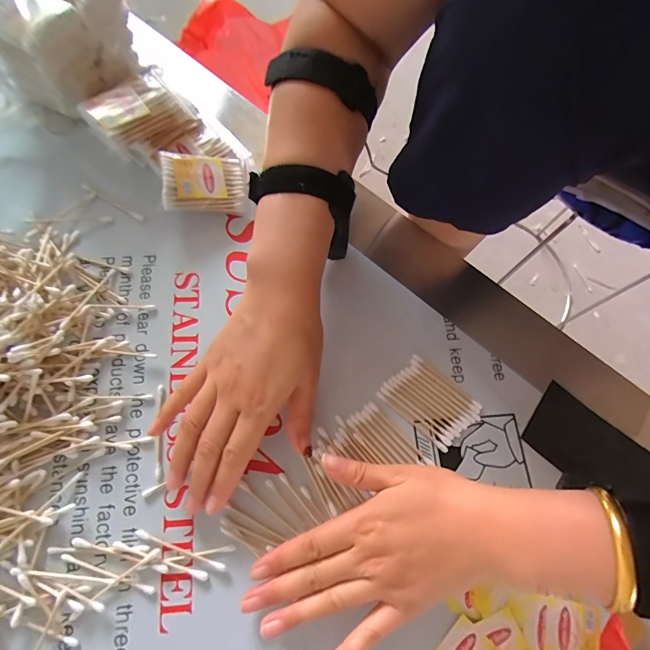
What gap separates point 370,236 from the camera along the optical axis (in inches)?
19.19

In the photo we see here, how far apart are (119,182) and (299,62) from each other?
1.054ft

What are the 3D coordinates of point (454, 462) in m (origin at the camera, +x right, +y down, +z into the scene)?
(0.107, 0.113, 0.319)

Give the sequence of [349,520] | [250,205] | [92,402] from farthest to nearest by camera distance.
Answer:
[250,205], [92,402], [349,520]

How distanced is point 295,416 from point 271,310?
81 mm

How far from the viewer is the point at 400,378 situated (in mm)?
335

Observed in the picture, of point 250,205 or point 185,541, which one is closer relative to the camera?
point 185,541

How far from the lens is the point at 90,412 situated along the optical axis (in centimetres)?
31.1

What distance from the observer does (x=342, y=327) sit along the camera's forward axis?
36.6cm

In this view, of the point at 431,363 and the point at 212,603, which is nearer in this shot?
the point at 212,603

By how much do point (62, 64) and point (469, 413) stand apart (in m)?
0.495

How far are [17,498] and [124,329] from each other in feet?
0.479

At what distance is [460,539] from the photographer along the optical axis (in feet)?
0.798

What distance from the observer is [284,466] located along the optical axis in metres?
0.309

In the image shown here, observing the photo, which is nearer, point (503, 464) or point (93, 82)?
point (503, 464)

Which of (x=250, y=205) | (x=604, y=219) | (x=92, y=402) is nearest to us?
(x=92, y=402)

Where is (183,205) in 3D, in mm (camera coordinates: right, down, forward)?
(-129, -109, 353)

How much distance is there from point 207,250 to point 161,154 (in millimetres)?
93

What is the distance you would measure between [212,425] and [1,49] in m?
0.402

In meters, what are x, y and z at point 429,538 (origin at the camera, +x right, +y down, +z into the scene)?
(0.068, 0.138, 0.251)

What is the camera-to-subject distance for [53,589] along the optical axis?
0.273m

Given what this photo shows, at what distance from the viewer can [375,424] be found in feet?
1.061

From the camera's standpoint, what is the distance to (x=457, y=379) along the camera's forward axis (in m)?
0.341
